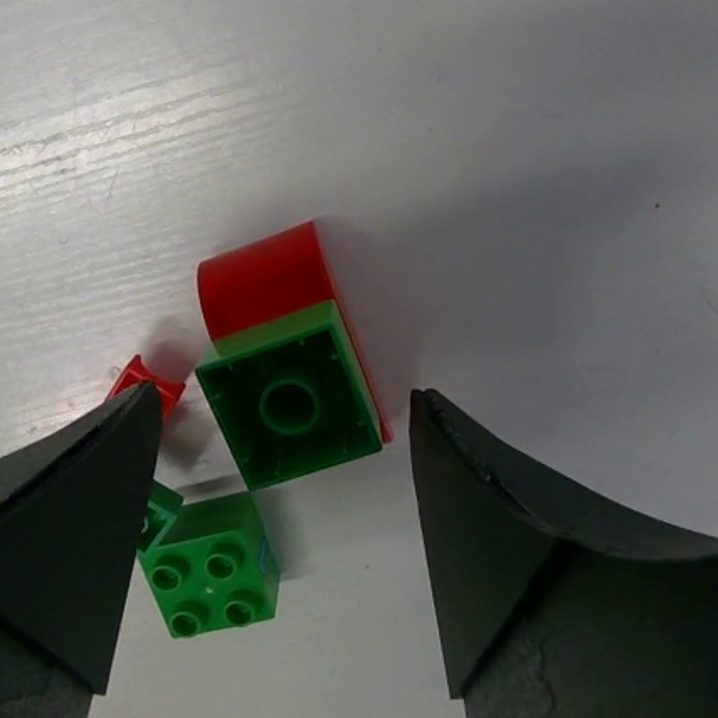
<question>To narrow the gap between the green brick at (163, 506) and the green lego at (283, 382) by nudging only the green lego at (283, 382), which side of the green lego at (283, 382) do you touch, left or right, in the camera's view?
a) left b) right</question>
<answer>b)</answer>
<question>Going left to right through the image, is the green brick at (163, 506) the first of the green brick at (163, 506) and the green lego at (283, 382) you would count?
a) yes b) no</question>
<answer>a)</answer>
